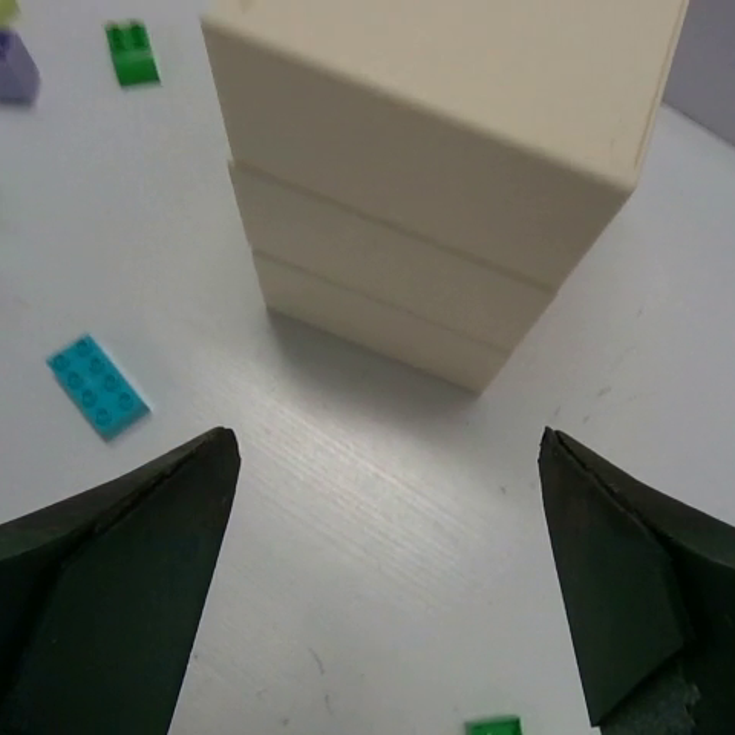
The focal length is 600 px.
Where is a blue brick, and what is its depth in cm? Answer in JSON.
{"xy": [84, 371], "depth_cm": 38.9}
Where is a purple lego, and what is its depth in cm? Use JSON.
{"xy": [0, 62], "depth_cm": 43.3}
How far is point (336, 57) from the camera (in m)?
0.216
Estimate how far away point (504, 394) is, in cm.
43.9
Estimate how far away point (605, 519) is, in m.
0.105
